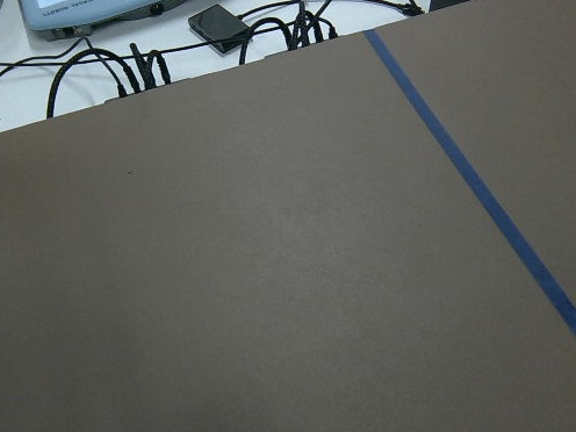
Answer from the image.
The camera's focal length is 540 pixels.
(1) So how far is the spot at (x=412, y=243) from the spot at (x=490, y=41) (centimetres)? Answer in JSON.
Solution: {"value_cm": 20.7}
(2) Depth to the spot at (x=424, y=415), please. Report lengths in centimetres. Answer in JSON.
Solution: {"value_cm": 27.0}
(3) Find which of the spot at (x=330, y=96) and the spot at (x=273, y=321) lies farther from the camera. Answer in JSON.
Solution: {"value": "spot at (x=330, y=96)"}
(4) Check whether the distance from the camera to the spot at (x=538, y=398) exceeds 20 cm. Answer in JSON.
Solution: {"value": true}
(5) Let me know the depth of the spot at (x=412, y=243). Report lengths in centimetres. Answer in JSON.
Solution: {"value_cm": 32.9}
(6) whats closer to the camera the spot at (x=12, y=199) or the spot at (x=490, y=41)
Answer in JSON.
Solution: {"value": "spot at (x=12, y=199)"}
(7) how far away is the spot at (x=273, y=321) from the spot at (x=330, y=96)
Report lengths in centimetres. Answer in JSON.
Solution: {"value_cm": 18.7}
